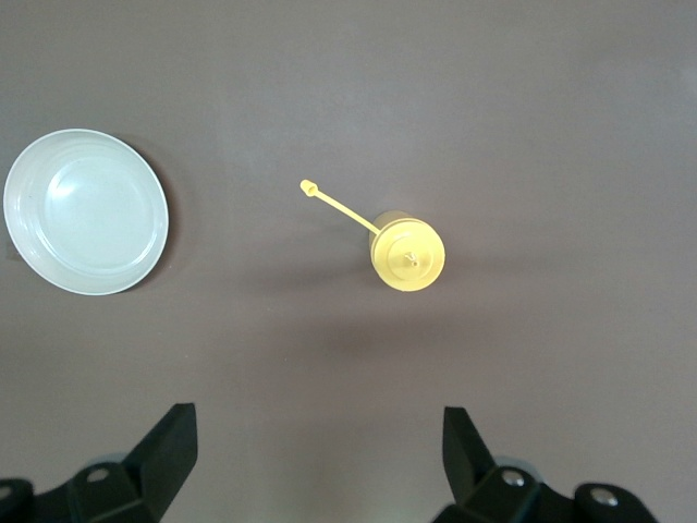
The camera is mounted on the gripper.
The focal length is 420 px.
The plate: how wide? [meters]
0.199
